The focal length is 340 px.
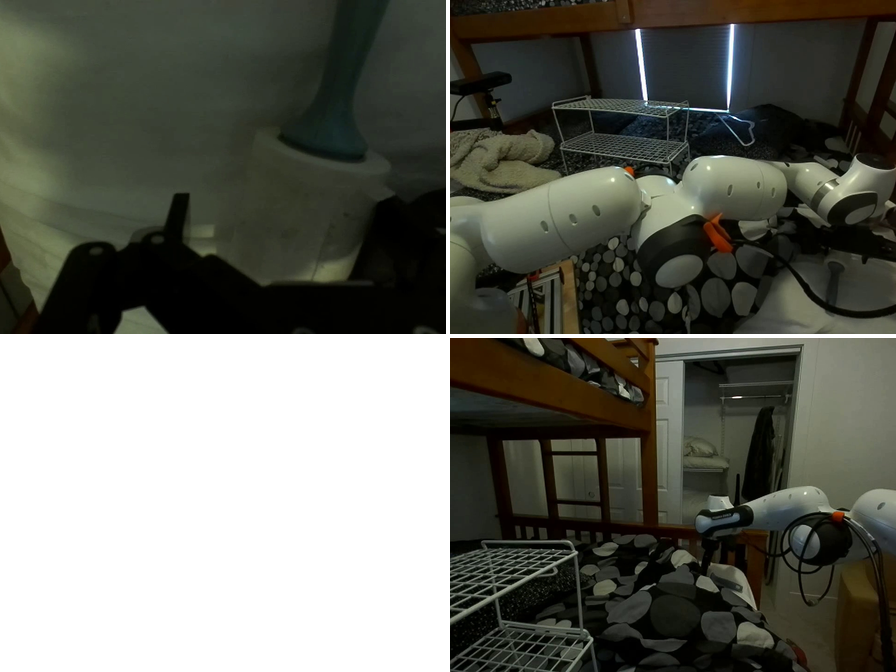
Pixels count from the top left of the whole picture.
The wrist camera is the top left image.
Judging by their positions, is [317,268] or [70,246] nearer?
[317,268]

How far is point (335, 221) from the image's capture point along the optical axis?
13.7 cm

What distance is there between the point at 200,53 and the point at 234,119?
0.121 ft

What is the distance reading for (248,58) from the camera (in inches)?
6.39

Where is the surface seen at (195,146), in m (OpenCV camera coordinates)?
(-0.015, -0.011, 0.185)

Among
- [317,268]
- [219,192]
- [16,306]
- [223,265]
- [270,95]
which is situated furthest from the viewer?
[16,306]

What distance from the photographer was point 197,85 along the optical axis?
0.170 meters

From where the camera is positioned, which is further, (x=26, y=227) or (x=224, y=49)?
(x=26, y=227)

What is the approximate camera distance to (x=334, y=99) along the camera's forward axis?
0.464 feet

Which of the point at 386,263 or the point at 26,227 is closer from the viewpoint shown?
the point at 386,263

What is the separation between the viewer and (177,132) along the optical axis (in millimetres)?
182

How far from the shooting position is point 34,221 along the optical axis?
0.218 meters

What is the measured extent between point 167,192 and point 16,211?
0.106 meters

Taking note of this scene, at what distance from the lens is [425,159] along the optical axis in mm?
182

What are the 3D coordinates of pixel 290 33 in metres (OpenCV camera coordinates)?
(0.031, -0.061, 0.156)

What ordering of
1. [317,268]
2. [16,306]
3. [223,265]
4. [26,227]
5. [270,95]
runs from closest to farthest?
[223,265]
[317,268]
[270,95]
[26,227]
[16,306]

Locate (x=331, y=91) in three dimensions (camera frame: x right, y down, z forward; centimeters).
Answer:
(4.5, -3.1, 14.2)

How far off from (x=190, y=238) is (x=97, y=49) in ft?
0.383

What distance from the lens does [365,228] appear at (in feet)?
0.484

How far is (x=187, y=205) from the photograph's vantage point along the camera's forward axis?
143mm

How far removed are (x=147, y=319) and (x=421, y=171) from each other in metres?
0.196

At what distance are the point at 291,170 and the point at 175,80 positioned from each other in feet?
0.249

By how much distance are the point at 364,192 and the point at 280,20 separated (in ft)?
0.275
